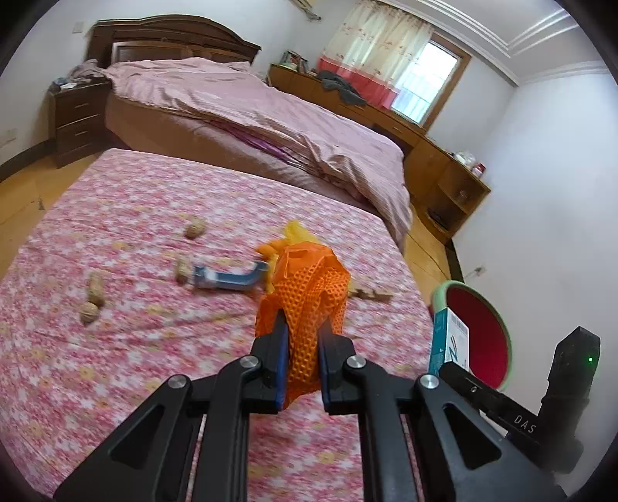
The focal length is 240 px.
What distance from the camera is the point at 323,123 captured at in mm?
1342

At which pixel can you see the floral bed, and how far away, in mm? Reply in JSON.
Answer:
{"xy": [128, 216], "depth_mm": 222}

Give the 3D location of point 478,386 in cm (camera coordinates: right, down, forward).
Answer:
(13.1, 9.9, 12.4)

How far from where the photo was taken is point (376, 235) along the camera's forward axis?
1.408 ft

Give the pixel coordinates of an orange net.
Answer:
[309,290]

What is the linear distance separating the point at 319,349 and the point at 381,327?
0.20 m

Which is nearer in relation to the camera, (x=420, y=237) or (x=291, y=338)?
(x=291, y=338)

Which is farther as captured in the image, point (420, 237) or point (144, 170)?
point (420, 237)

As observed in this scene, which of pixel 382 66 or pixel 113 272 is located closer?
pixel 113 272

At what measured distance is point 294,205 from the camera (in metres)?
0.38

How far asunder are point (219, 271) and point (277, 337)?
0.16 meters

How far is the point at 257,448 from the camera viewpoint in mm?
129

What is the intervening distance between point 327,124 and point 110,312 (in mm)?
1573

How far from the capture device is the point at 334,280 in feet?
0.41

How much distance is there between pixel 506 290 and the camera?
1082mm

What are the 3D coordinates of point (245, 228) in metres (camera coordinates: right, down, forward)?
(-0.077, -0.035, 0.293)

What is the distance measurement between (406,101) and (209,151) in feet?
10.59

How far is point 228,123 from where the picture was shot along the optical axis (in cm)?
79.8

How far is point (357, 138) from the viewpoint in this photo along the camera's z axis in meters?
1.41
